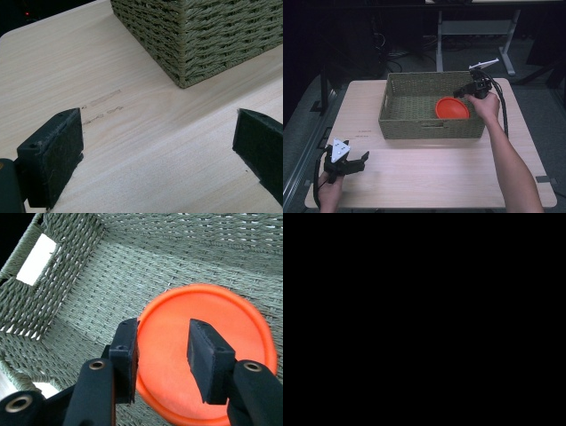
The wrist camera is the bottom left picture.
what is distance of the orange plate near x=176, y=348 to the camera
Looks like 21.8 cm.
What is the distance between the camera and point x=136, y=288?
Maybe 29.4 cm.
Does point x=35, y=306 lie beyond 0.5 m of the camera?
no
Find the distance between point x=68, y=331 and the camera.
The camera is 33.3 cm from point x=68, y=331.
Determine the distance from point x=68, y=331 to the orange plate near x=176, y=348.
About 20.2 cm, straight-line.
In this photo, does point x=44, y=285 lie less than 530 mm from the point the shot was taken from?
yes
